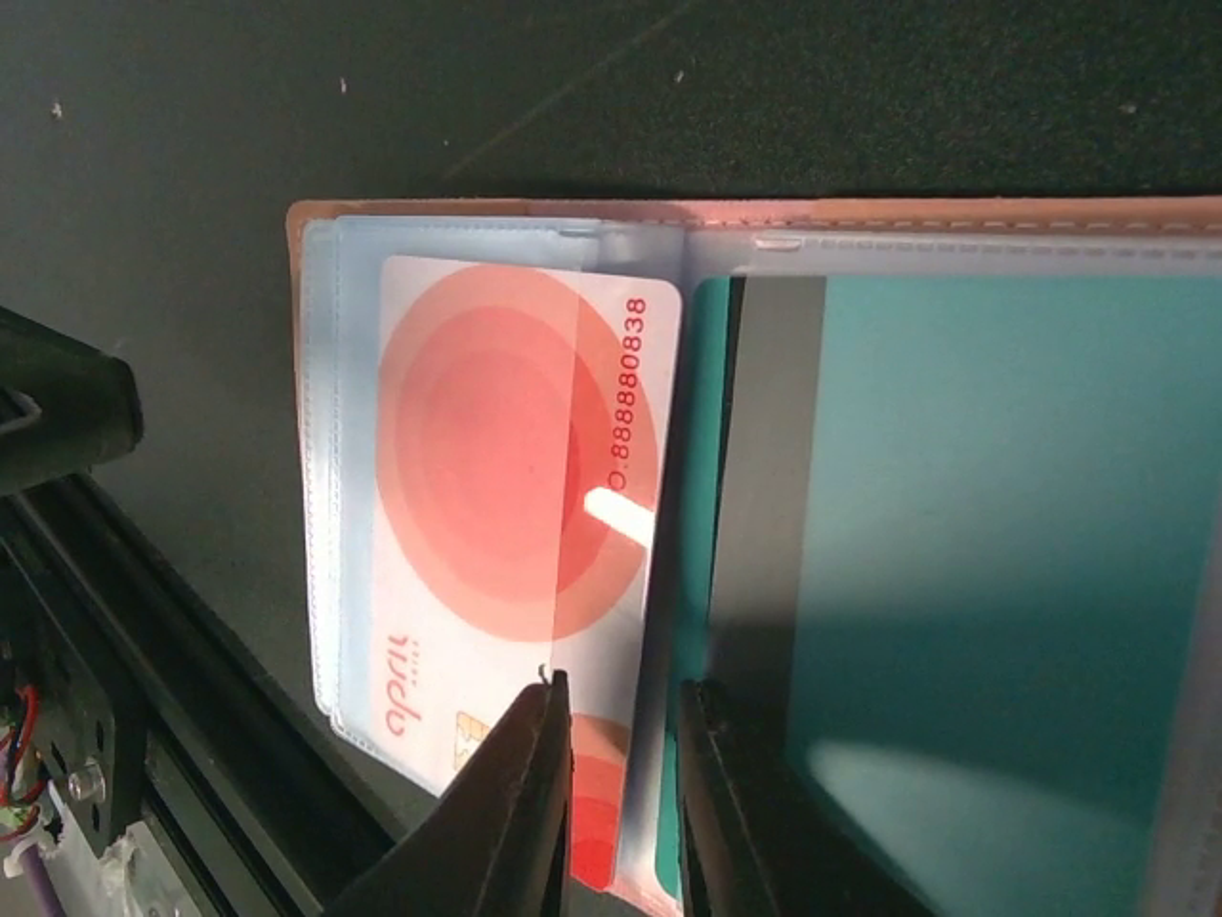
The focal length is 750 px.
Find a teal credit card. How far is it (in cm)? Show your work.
Pixel: (1003, 497)
Edge pixels: (685, 581), (1198, 601)
Size in the image = √((1198 − 685)² + (601 − 581)²) = 513 px
Physical size ≈ 5.0 cm
Depth = focal length × physical size ÷ size in the image = 750 × 5.0 ÷ 513 = 7.3 cm
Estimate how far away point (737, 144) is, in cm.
9.3
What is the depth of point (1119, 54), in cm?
6.9
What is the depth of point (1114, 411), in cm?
6.4
